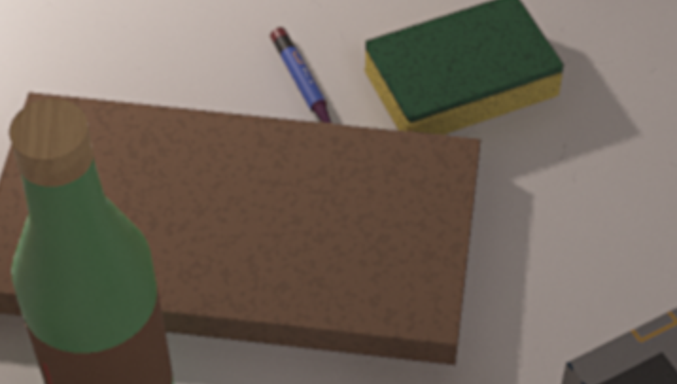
Input: How far is the spot at pixel (163, 258) from me, looking through this camera? No need to be exact.
Output: The depth is 83 cm.
Input: How far is the box seen at (273, 227) from me, looking through this camera? No need to be exact.
Output: Roughly 85 cm from the viewpoint.
Input: Depth reading at the spot at pixel (305, 193)? No need to be exact.
Output: That's 86 cm.
Input: Can you tell how far the sponge seen at (464, 67) is from the camera? No need to be exact.
Output: About 90 cm.
Input: Depth estimate for the spot at pixel (233, 227), please. No need to be exact.
Output: I'd estimate 85 cm.
Input: How far off is the spot at pixel (184, 174) from whoever took this picture? No need to be exact.
Output: 87 cm.
